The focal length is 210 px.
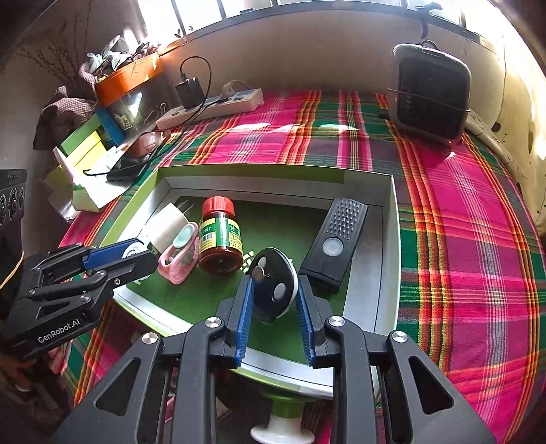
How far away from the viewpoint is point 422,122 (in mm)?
195

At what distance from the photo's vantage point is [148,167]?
0.30 metres

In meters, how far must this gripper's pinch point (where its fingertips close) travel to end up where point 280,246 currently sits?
0.04

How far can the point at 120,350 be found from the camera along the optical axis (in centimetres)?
12.6

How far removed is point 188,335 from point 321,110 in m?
0.35

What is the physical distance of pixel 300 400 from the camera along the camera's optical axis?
0.236ft

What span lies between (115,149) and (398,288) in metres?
0.46

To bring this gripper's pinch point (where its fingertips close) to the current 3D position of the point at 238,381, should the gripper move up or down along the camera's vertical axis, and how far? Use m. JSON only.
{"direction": "down", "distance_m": 0.059}

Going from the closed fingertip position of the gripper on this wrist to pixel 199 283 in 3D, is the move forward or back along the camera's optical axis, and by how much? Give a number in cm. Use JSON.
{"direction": "forward", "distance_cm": 2.4}

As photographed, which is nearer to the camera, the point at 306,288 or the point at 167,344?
the point at 167,344

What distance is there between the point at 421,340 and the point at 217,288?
0.15m

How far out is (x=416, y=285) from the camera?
0.390ft

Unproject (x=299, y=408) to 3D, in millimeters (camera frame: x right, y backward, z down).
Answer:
(13, -75, 88)

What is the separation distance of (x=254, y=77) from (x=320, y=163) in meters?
0.38

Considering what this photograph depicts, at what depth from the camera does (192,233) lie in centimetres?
15.6

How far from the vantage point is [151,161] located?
306 mm

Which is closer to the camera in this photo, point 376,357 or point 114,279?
point 376,357

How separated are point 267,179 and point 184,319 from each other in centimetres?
13.3

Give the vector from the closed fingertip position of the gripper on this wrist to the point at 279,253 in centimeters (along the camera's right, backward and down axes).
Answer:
(0.3, 0.9, -2.3)

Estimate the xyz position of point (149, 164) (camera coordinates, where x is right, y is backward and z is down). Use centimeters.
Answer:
(-20.9, -30.4, -11.0)

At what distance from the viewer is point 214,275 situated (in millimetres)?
155

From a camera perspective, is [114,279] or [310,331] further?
[114,279]

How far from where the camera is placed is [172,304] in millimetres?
145

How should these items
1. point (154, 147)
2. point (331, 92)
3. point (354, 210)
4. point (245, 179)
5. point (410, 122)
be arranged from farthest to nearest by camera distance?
point (331, 92) → point (154, 147) → point (410, 122) → point (245, 179) → point (354, 210)

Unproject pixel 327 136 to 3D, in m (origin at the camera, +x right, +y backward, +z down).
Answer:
(0.071, -0.245, -0.119)

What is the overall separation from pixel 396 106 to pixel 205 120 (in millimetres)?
347

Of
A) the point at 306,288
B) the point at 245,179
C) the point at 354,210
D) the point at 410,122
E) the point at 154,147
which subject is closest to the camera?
the point at 306,288
